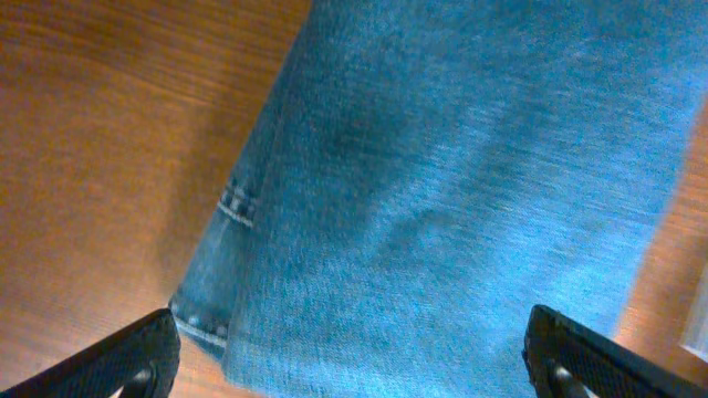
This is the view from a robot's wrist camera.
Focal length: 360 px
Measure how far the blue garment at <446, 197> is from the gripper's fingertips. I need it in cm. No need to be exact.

7

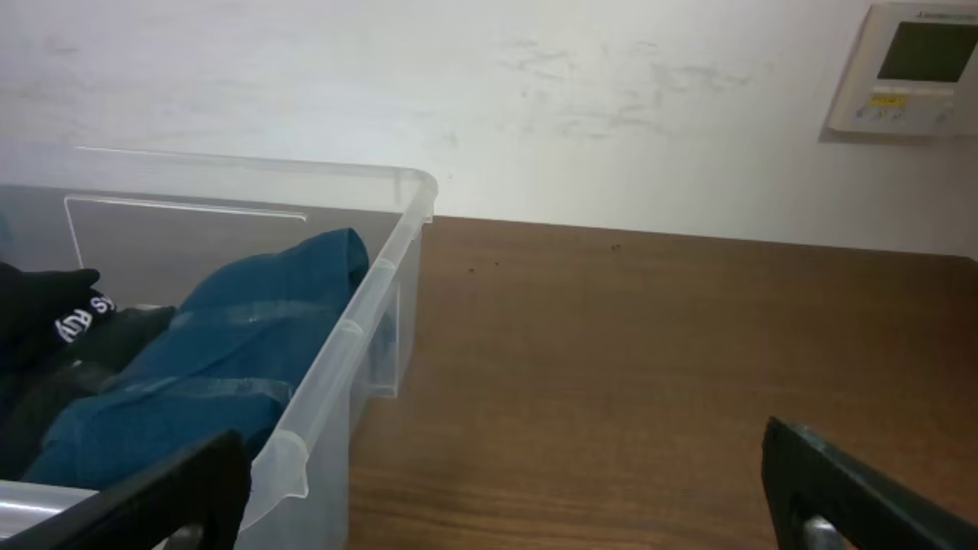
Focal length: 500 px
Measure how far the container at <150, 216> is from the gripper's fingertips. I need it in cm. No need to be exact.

39

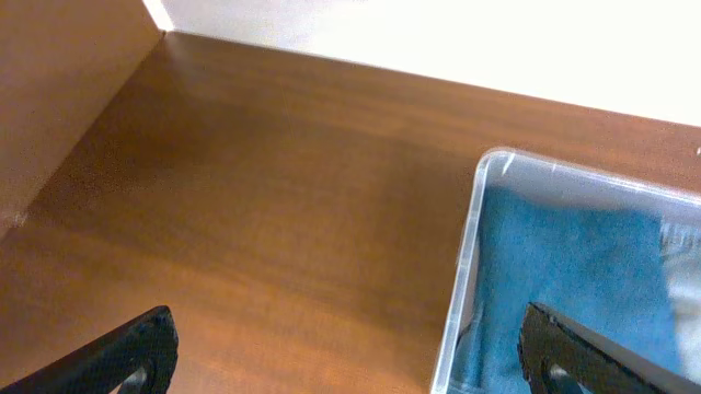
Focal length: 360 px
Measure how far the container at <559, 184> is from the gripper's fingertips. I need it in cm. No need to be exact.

37

